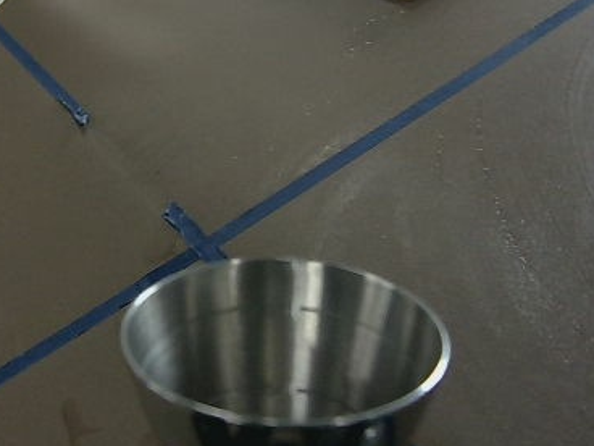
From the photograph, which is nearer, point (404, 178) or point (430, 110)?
point (404, 178)

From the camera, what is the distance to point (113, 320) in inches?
13.35

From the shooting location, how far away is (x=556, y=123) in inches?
14.70

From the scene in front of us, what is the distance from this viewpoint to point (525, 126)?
0.376m

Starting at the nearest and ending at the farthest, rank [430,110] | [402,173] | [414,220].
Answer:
[414,220] → [402,173] → [430,110]

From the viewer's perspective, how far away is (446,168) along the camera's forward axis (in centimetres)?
36.6

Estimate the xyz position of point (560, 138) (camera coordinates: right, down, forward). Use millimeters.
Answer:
(123, -40, 365)

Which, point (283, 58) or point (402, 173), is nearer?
point (402, 173)

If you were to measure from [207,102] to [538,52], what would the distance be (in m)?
0.188

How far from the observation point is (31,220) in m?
0.404

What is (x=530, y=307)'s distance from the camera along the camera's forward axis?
301 millimetres

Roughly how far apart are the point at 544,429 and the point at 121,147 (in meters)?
0.276

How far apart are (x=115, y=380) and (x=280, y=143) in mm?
158

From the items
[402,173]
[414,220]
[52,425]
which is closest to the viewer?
[52,425]

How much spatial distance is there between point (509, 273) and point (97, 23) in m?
0.388

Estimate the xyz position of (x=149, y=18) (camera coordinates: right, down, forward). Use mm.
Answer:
(-111, -154, 549)

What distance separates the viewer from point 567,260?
314 millimetres

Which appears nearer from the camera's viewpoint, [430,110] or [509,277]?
[509,277]

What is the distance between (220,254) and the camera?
35.5cm

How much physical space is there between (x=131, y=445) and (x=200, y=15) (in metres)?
0.341

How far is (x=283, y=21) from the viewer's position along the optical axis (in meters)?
0.502

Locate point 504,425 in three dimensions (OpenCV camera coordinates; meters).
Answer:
(0.070, 0.068, 0.270)

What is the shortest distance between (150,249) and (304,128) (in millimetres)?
109
